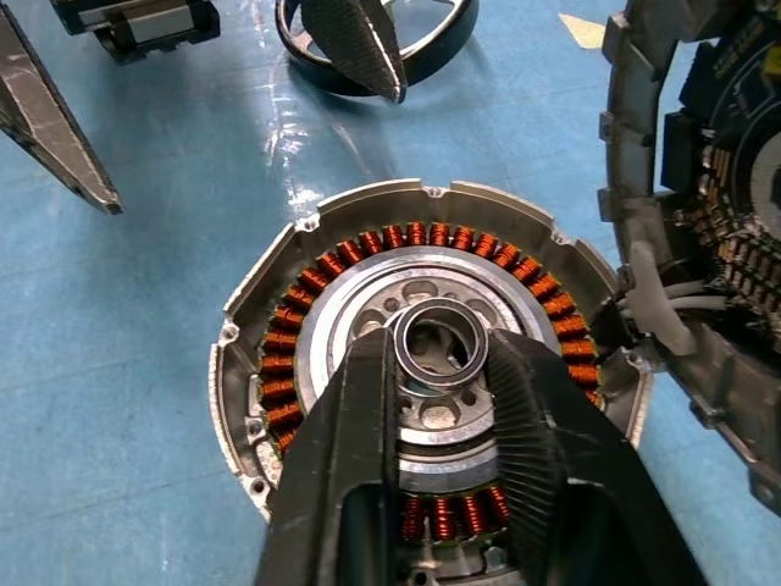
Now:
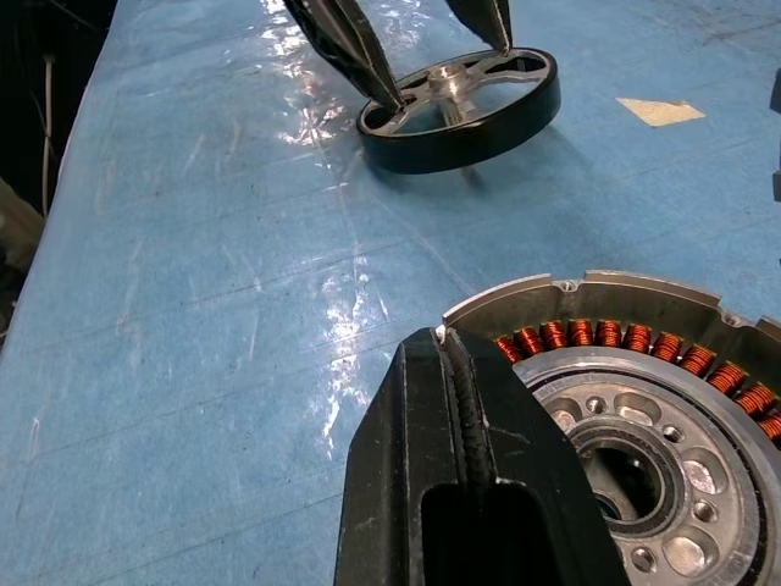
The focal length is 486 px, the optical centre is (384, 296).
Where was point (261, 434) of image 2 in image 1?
[164, 287]
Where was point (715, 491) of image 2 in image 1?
hidden
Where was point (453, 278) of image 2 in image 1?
[362, 170]
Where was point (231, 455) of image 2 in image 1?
[135, 303]
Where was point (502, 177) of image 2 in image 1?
[429, 79]
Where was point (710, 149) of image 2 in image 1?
hidden
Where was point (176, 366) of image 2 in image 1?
[91, 221]
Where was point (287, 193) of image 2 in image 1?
[219, 67]
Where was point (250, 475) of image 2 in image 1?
[150, 320]
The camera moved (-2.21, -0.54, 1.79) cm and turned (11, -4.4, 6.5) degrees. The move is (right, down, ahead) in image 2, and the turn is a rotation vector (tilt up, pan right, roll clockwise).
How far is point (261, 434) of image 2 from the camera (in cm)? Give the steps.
Match in image 1: (164, 287)
Lens distortion: small
Without the rotation = (164, 287) rotated by (-11, 4.4, -6.5) degrees = (209, 403)
Parallax in x = 209 - 261 = -52 px
Pixels from centre = 209 - 384 = -175 px
Depth = (focal length * move right - pixels from centre * move ahead) / parallax = (486 * (-2.21) - (-175) * 1.79) / (-52) = (-1074.06 - (-313.25)) / (-52) = -760.81 / (-52) = 14.6 cm
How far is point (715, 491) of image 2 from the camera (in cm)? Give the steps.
Match in image 1: hidden, so can't triangulate
Estimated depth: about 9.7 cm
